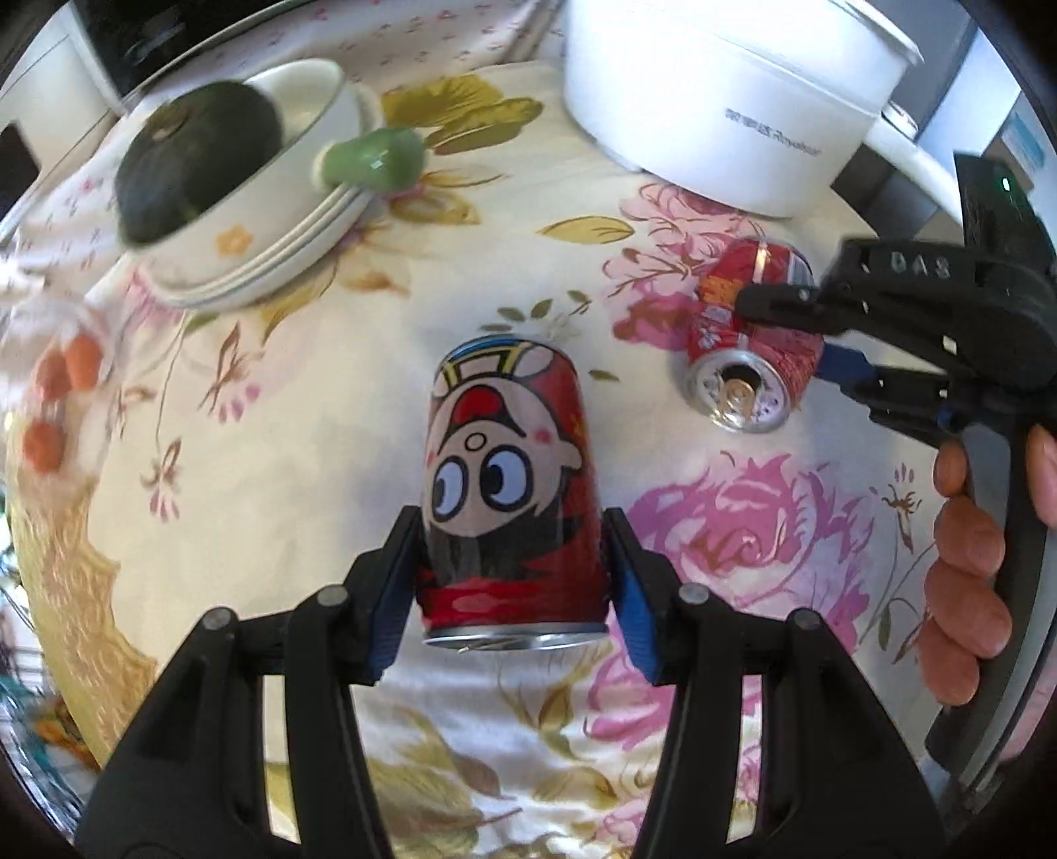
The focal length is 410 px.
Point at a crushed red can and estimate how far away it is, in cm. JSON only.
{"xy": [512, 573], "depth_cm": 8.5}
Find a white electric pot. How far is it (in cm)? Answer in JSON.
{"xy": [746, 108], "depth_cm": 11.5}
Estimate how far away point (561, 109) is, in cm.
19.7
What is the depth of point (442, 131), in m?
0.184
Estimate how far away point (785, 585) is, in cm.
11.7
